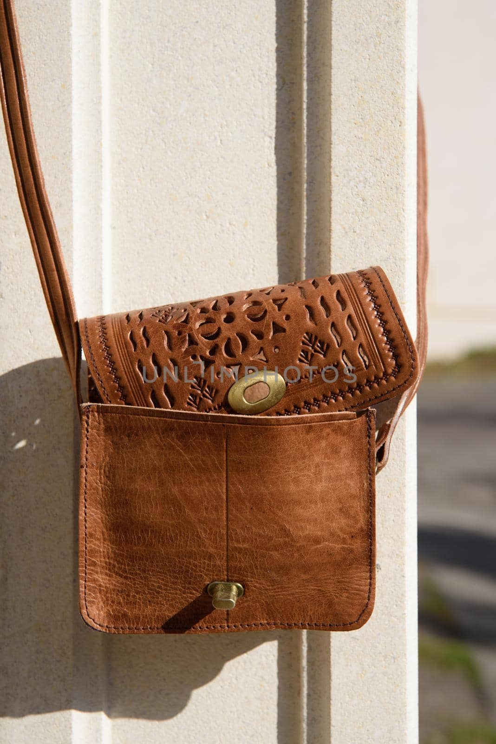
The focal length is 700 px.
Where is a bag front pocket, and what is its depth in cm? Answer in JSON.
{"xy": [226, 521], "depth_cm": 47.4}
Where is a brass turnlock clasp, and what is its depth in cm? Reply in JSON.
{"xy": [256, 392], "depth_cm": 48.4}
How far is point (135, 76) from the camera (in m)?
0.562
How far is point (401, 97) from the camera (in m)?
0.540
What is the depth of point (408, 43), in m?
0.540
